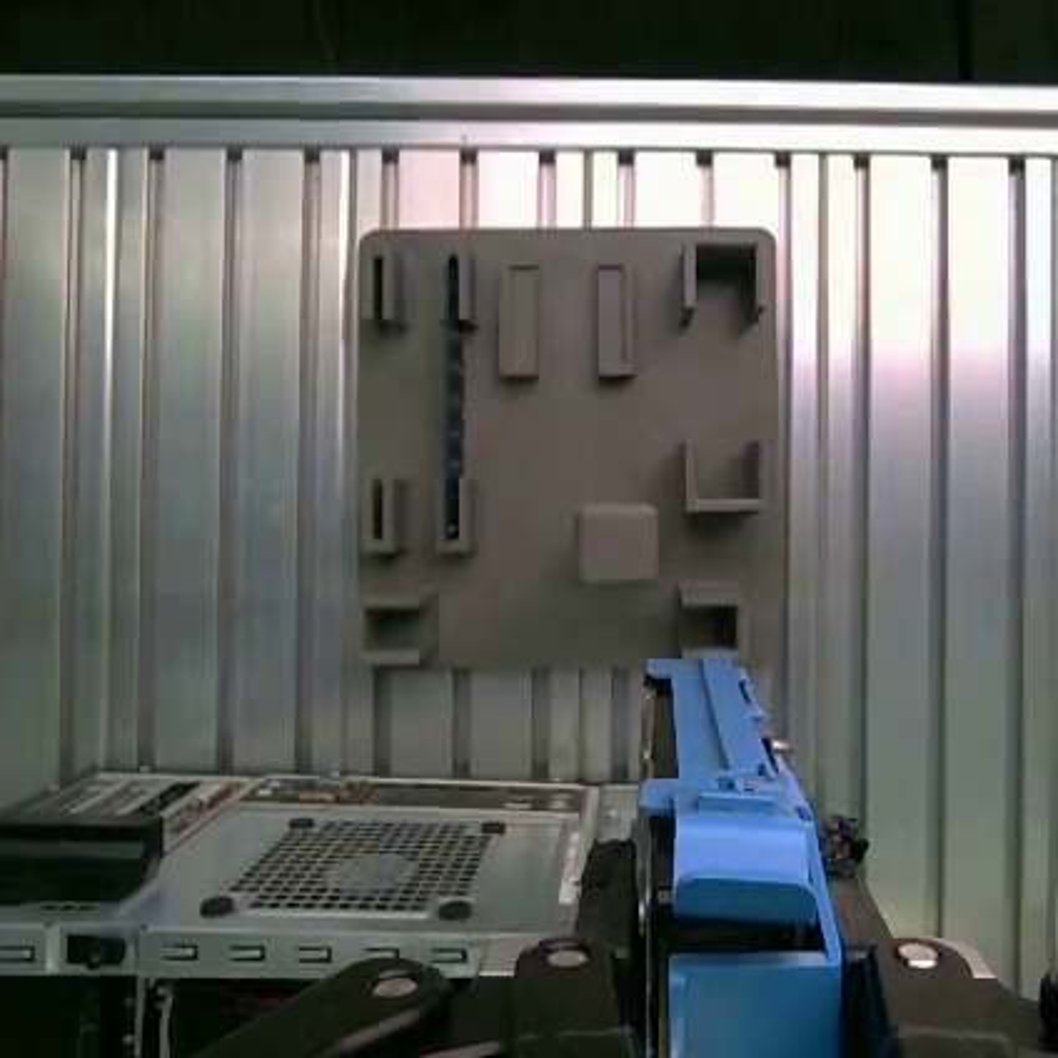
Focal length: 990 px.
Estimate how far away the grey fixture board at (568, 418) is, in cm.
48.7
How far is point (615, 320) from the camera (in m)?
0.477
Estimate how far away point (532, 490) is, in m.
0.482
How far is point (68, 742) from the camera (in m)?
0.487
